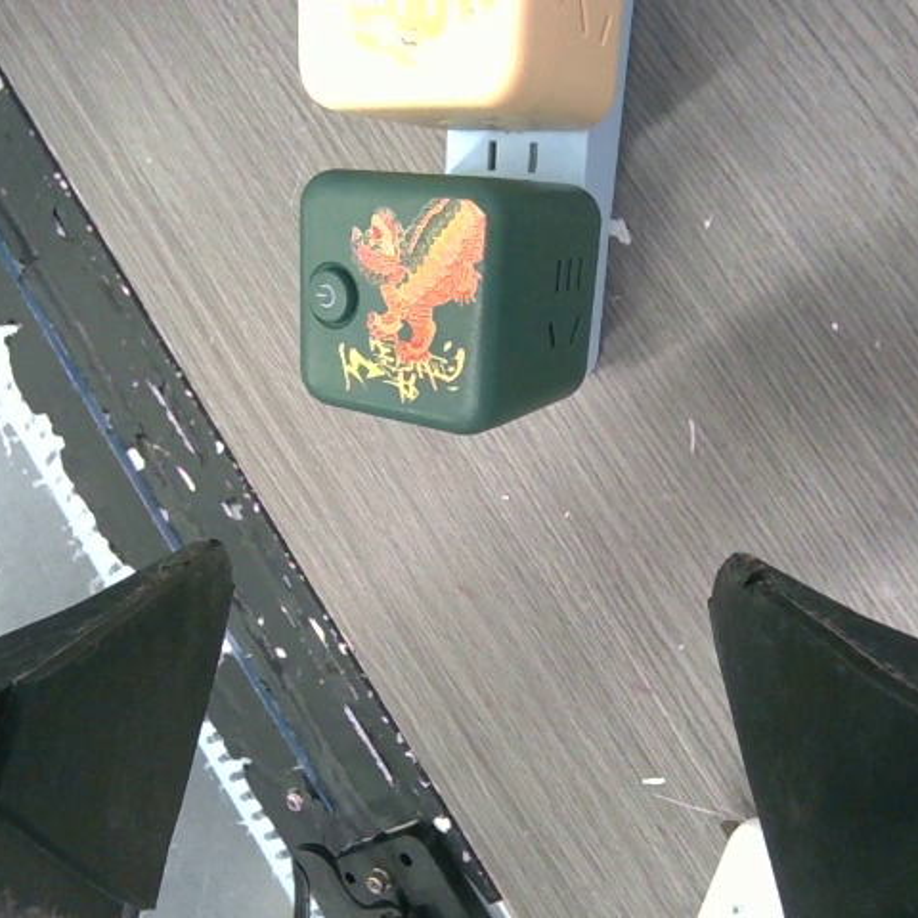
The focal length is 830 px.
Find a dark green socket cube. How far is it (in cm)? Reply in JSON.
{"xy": [444, 257], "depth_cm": 17.8}
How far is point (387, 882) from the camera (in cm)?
35.8
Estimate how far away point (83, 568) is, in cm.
42.7
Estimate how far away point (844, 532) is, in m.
0.233
